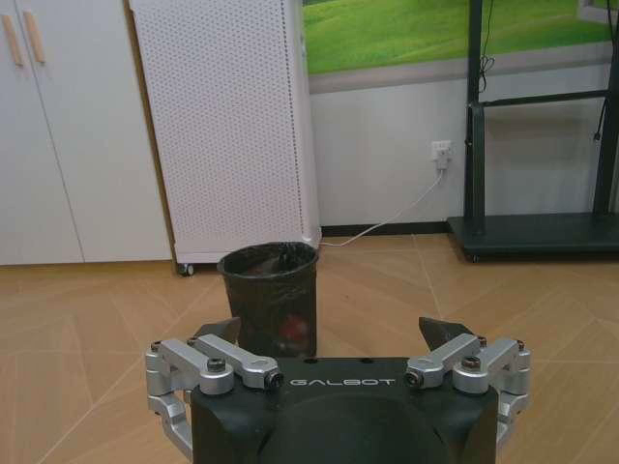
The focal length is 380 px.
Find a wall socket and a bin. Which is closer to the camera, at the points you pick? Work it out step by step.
Wall socket: at (442, 151), depth ≈ 170.9 cm
Bin: at (269, 299), depth ≈ 80.3 cm
Depths: 80.3 < 170.9
Closer to the camera: bin
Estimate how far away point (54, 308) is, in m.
1.351
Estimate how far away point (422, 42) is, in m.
1.612
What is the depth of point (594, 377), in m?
0.795
